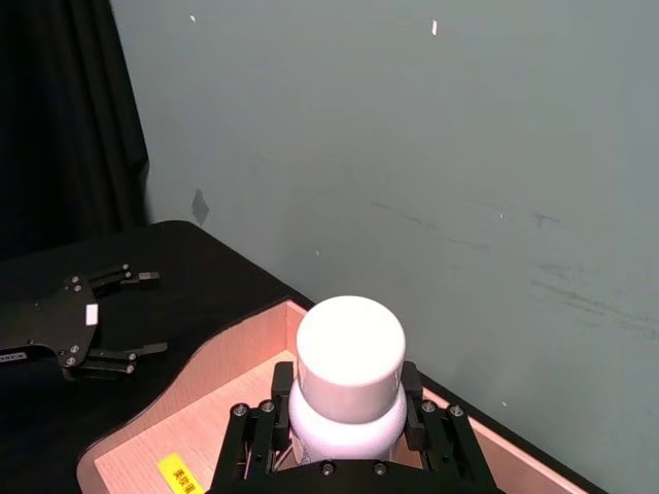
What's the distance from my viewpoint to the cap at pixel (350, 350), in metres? 0.121 m
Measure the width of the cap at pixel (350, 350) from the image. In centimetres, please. 3.1 cm
